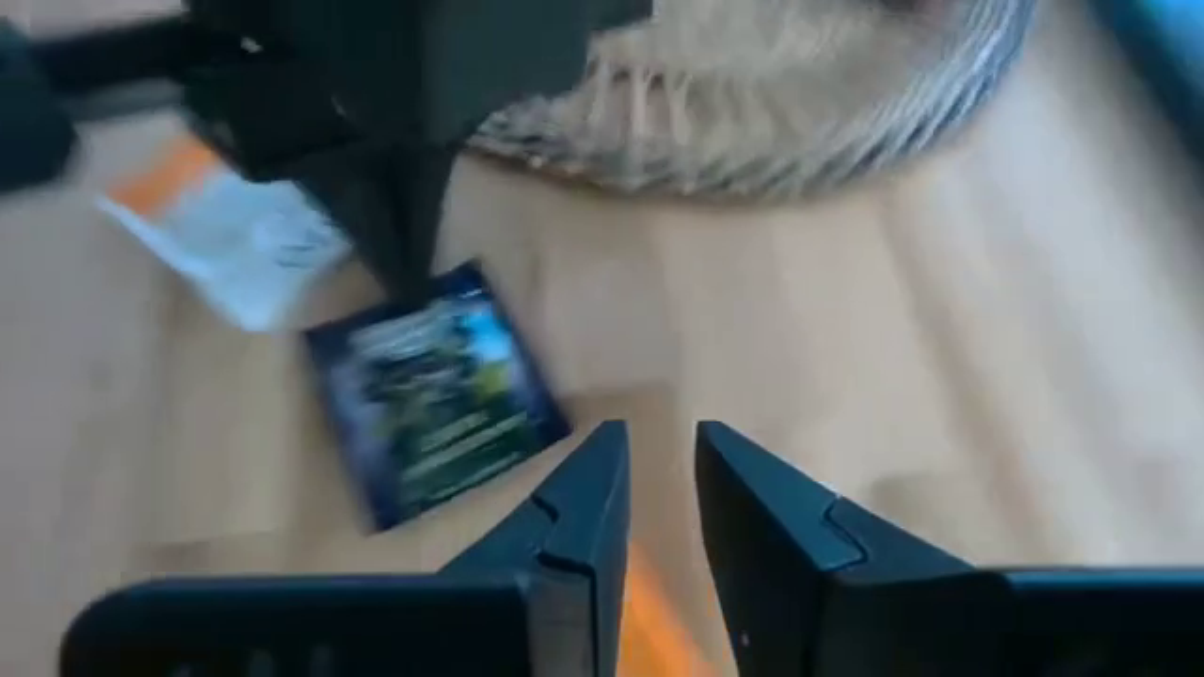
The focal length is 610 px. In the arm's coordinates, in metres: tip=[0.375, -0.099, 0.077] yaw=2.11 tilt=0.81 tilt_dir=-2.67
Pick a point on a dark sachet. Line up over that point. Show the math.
Dark sachet: at (444, 412)
Spot straight below the gripper: (629, 525)
Offset right in the picture: about -0.058 m
Offset up in the picture: about 0.032 m
Picture right, in the arm's axes = (cos(yaw), sin(yaw)) = (cos(2.11), sin(2.11)) = (-0.513, 0.858)
Picture up, in the arm's axes = (-sin(yaw), cos(yaw)) = (-0.858, -0.513)
Move = offset right * picture right + offset up * picture up = -0.058 * (-0.513, 0.858) + 0.032 * (-0.858, -0.513) = (0.002, -0.066) m
Goal = tip + move = (0.375, -0.099) + (0.002, -0.066) = (0.377, -0.165) m
Length of the move = sqrt(0.002^2 + (-0.066)^2) = 0.066 m
Lined up already (within 0.02 m)? 0.066 >= 0.02, so no
